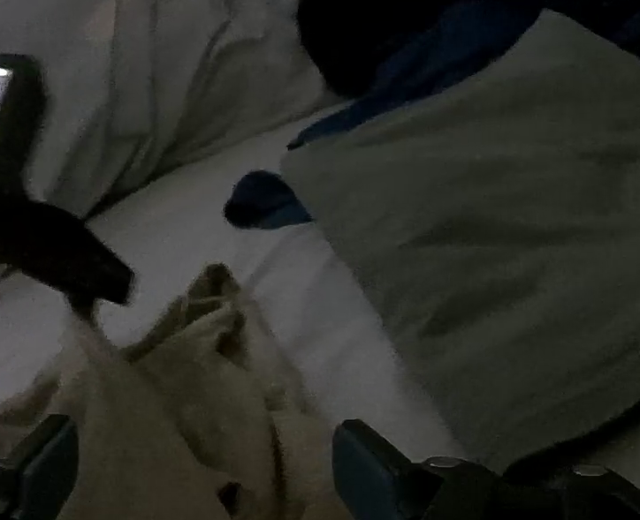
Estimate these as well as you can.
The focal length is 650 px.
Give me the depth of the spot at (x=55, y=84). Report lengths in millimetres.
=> Estimated at 697 mm.
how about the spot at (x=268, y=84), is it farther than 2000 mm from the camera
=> No
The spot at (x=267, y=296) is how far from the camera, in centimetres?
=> 36.9 cm or so.
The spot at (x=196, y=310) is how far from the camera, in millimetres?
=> 351 mm.
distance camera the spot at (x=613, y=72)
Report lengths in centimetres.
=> It's 36.6 cm away.
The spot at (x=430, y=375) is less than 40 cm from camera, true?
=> Yes
